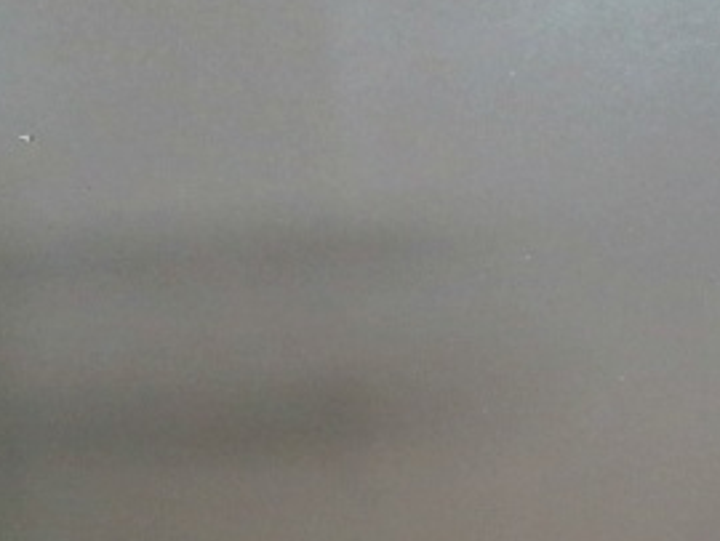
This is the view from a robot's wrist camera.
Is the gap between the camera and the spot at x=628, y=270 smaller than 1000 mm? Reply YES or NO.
YES
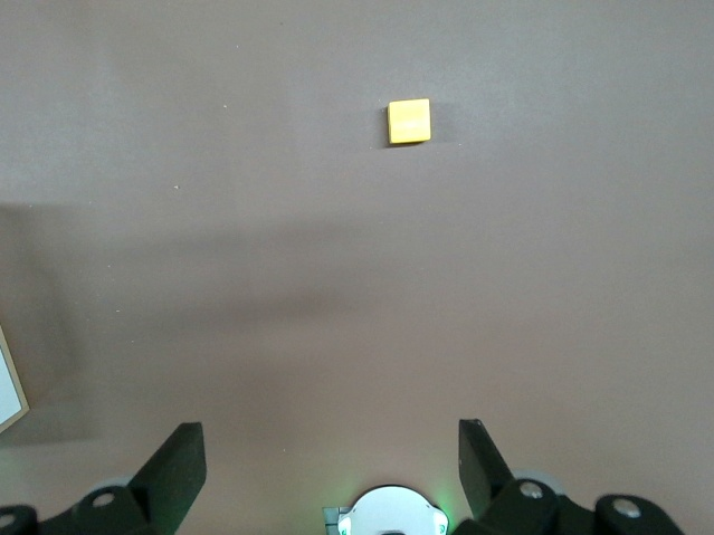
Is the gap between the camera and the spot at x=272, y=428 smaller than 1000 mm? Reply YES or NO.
YES
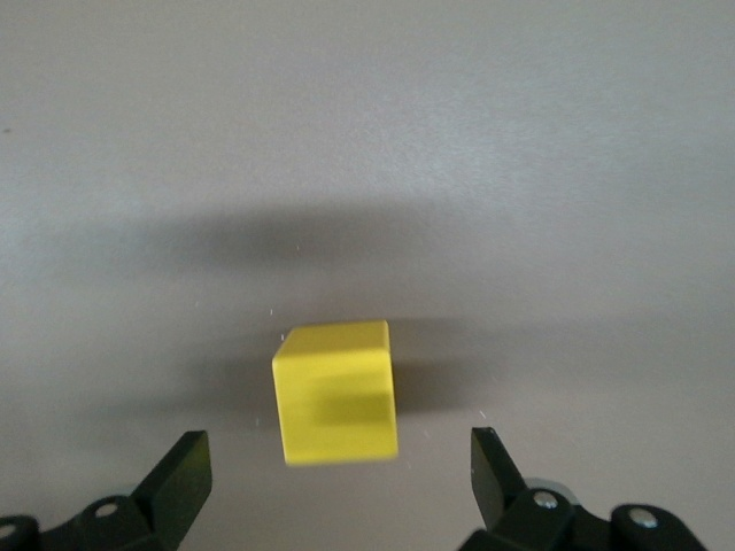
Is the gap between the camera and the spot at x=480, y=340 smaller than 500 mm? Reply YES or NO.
YES
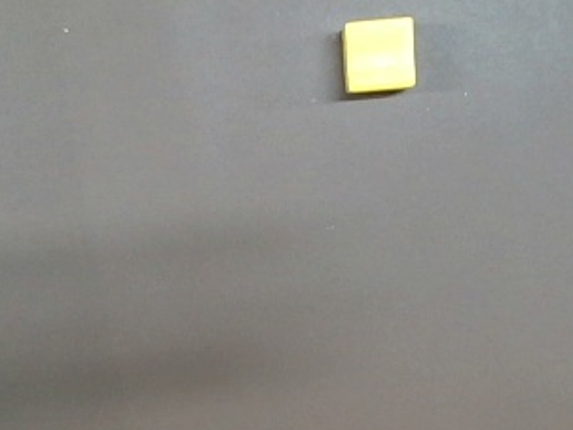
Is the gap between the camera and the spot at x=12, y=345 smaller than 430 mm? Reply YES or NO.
NO
